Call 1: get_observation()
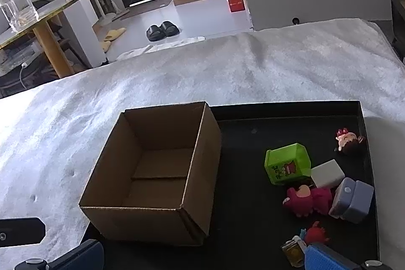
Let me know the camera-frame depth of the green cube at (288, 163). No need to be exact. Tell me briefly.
0.38 m, roughly.
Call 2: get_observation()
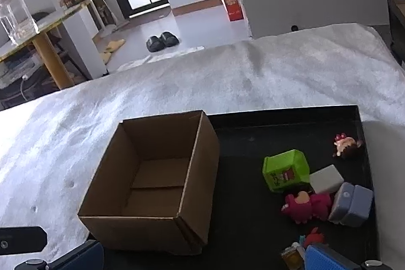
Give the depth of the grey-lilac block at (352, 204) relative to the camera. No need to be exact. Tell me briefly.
0.33 m.
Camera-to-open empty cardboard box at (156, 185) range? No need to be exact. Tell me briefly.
0.49 m.
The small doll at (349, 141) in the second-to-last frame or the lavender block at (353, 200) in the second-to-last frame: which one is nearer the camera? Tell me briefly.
The lavender block, I think.
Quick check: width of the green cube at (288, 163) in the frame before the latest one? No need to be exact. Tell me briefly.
Around 0.06 m, I'd say.
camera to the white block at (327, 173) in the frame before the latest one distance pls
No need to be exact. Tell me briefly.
About 0.39 m from the camera.
